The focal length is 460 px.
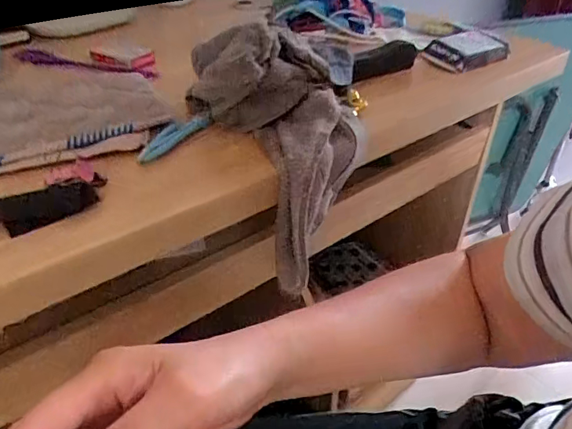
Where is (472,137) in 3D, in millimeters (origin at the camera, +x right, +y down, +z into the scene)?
(259, -107, 644)

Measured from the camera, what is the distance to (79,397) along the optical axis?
0.188m

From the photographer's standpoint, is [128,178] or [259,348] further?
[128,178]

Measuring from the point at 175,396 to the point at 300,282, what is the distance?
236 millimetres

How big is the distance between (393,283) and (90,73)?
37.2 cm

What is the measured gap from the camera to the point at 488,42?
0.552 m

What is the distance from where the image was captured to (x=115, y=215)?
0.316 m

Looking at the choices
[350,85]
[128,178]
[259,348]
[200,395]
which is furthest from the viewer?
[350,85]

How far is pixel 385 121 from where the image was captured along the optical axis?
0.447m

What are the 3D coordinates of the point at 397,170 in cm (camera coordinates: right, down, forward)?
(13.5, -5.3, 56.1)

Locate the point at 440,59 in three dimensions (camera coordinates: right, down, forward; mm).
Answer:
(179, -179, 534)

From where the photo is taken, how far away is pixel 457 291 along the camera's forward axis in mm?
336

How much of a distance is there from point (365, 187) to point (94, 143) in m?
0.295

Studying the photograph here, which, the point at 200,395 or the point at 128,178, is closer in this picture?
the point at 200,395

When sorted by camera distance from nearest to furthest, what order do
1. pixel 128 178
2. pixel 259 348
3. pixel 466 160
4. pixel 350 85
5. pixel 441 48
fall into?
pixel 259 348 < pixel 128 178 < pixel 350 85 < pixel 441 48 < pixel 466 160

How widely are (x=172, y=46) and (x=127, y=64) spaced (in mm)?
318

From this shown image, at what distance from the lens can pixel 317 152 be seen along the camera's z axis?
36.8cm

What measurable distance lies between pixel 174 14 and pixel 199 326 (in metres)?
0.479

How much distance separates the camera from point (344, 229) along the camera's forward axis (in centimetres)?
55.8

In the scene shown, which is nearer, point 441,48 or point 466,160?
point 441,48

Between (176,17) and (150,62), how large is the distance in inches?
8.15

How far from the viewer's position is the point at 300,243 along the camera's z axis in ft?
1.303

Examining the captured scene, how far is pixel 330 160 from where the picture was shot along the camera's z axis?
37.9 cm
